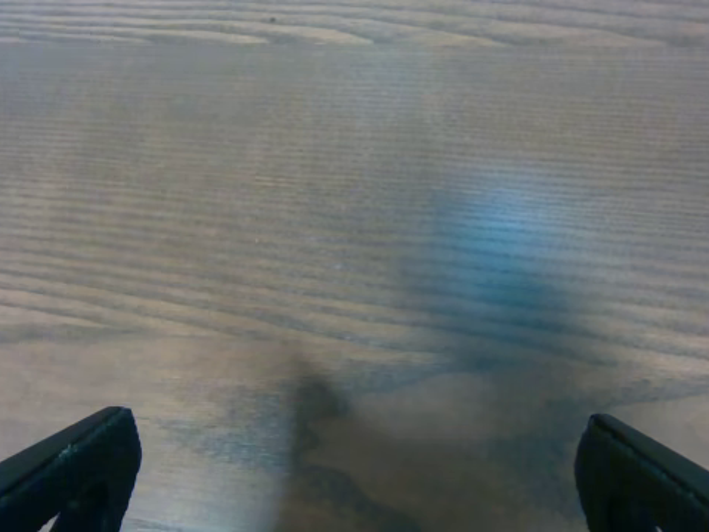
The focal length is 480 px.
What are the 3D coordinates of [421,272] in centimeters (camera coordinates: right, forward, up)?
(2.8, 20.1, -0.3)

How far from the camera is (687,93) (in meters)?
0.239

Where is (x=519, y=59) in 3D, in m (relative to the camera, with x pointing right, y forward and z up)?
(0.089, 0.259, 0.112)

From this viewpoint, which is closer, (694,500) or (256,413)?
(694,500)

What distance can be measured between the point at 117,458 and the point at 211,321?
0.110 metres

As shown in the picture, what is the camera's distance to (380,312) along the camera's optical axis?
194 mm

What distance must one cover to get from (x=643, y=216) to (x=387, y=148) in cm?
11.8

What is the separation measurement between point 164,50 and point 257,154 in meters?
0.107

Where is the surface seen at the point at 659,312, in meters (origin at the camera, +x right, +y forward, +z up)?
(0.119, 0.186, -0.018)

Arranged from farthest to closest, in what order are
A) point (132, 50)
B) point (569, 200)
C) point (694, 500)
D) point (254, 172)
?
point (132, 50) → point (254, 172) → point (569, 200) → point (694, 500)

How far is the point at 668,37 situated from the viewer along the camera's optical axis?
0.259 m

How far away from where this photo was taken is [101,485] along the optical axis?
8.4 cm

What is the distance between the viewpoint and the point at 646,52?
0.835ft

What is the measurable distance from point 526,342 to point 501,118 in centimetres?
11.7

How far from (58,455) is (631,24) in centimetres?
32.4

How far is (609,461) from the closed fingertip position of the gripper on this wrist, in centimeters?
4.7

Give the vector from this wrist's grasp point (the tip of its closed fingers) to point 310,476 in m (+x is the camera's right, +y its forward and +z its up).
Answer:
(-0.014, 0.072, -0.040)

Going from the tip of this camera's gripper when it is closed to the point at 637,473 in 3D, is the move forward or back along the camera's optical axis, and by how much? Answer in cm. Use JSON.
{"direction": "back", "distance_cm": 2.0}

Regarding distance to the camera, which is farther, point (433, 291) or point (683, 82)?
point (683, 82)

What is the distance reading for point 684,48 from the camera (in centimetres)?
25.4

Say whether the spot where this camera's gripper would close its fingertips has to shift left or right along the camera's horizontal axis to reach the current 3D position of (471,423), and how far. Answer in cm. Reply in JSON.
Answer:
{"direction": "right", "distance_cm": 4.3}

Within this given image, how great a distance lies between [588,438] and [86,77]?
310mm

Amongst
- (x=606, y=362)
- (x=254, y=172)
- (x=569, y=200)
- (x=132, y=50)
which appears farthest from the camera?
(x=132, y=50)

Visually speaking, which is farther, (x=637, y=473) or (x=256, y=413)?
(x=256, y=413)

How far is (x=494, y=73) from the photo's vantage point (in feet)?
0.837

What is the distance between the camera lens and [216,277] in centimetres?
20.7

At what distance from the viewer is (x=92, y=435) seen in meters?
0.081
